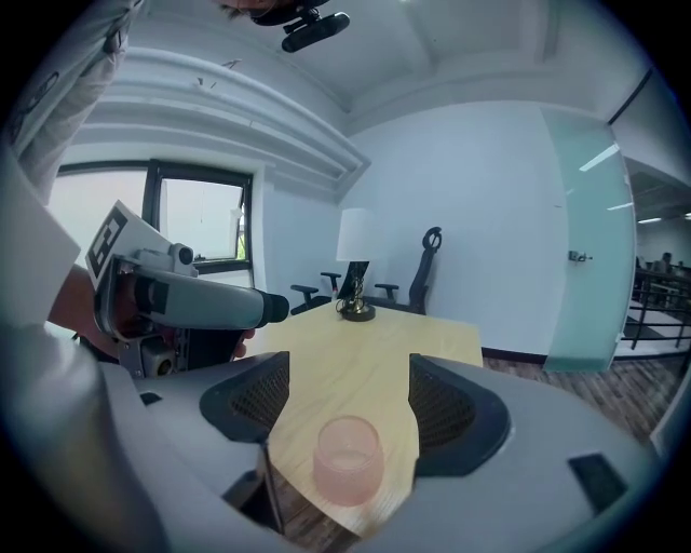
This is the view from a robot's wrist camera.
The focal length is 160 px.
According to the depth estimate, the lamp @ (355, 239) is 1.7 ft from the camera.
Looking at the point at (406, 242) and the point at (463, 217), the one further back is the point at (406, 242).
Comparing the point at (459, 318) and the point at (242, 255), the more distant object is the point at (242, 255).
